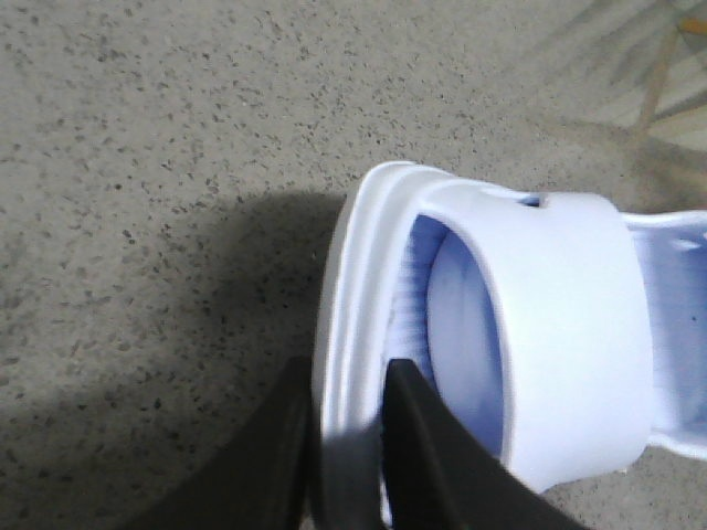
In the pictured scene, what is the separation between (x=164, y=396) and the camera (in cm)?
15.0

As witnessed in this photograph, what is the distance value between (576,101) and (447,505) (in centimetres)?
42.3

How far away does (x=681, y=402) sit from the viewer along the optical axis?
0.197 meters

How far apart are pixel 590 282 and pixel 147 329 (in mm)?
123

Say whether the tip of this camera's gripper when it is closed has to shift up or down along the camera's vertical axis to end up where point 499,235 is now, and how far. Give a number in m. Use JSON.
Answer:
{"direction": "up", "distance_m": 0.035}

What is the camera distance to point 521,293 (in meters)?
0.134

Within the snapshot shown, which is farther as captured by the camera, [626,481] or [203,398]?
[626,481]

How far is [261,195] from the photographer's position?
0.198 m

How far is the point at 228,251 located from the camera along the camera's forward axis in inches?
7.09

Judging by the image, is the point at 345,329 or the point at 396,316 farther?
the point at 396,316

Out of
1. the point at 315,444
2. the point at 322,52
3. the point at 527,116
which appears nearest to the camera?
the point at 315,444

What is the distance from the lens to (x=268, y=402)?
9.1 cm

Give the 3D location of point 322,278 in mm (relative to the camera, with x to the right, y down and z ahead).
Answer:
(-12, 13, 201)

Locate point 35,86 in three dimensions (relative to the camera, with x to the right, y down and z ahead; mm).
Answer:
(-93, -46, 161)

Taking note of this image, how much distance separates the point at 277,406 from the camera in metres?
0.089

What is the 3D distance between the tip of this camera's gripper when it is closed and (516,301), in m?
0.047

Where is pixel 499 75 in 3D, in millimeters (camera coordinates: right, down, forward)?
(96, -110, 360)

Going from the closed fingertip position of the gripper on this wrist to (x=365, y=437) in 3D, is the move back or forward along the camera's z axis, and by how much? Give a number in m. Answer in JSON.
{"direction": "back", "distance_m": 0.021}

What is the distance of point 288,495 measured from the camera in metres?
0.066

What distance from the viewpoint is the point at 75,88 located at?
169 millimetres

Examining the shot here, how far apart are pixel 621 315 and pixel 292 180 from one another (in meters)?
0.122

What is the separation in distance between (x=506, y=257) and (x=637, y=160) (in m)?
0.395

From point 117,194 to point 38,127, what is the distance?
2.8 cm

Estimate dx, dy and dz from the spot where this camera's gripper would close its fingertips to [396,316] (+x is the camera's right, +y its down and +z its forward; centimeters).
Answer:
(1.3, -1.2, 4.3)

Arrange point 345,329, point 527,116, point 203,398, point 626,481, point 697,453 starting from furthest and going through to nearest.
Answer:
1. point 527,116
2. point 626,481
3. point 697,453
4. point 203,398
5. point 345,329

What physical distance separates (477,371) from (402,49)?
201mm

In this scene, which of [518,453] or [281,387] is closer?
[281,387]
